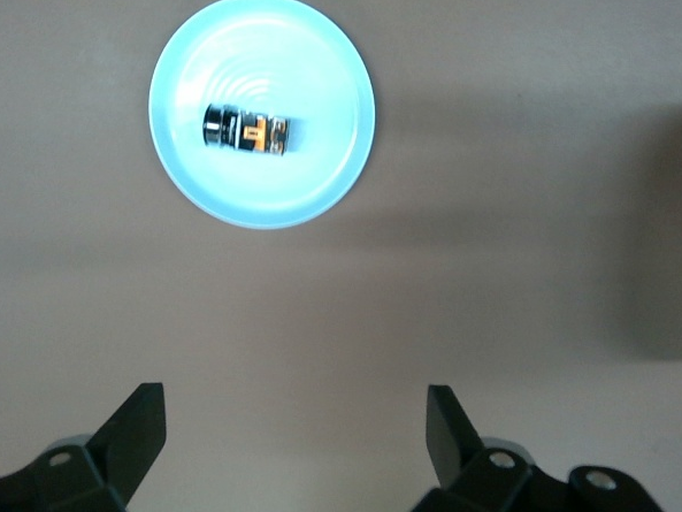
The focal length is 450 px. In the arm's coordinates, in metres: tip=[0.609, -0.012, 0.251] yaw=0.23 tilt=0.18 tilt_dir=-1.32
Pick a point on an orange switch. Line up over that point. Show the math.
Orange switch: at (245, 131)
Where the gripper would land: (310, 233)
Gap right in the picture: about -0.047 m
Gap up in the picture: about 0.094 m
Picture right, in the arm's axes = (cos(yaw), sin(yaw)) = (cos(0.23), sin(0.23)) = (0.974, 0.228)
Picture up, in the arm's axes = (-sin(yaw), cos(yaw)) = (-0.228, 0.974)
Move = gap right * picture right + gap up * picture up = -0.047 * (0.974, 0.228) + 0.094 * (-0.228, 0.974) = (-0.067, 0.081) m
Target = tip + move = (0.609, -0.012) + (-0.067, 0.081) = (0.542, 0.069) m
Distance to move = sqrt((-0.067)^2 + 0.081^2) = 0.105 m
Already lined up (within 0.02 m)? 0.105 >= 0.02, so no
